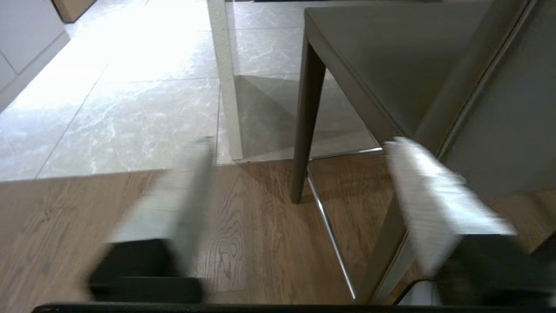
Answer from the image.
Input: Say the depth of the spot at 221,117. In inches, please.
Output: Looks like 45.5 inches.
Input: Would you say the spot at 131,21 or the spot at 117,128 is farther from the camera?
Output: The spot at 131,21 is deeper.
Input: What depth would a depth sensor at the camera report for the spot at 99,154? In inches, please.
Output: Roughly 38.8 inches from the viewpoint.
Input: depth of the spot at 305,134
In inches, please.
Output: About 26.5 inches.
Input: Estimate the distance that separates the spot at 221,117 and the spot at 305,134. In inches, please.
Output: About 22.8 inches, straight-line.
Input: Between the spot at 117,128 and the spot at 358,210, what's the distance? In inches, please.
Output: Somewhere around 37.1 inches.
